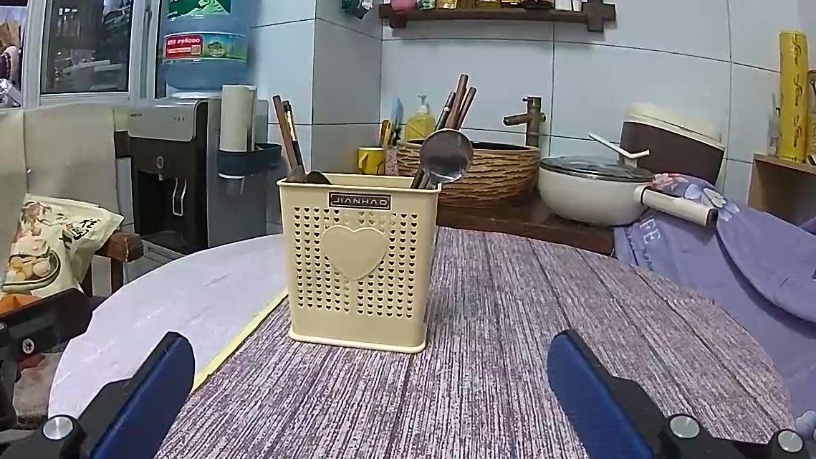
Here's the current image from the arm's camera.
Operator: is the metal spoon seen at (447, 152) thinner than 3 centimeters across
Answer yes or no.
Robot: No
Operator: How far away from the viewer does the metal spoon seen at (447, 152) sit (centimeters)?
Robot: 37.9
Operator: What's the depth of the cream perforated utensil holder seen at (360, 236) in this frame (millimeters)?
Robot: 380
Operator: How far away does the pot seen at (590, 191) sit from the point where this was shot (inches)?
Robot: 33.0
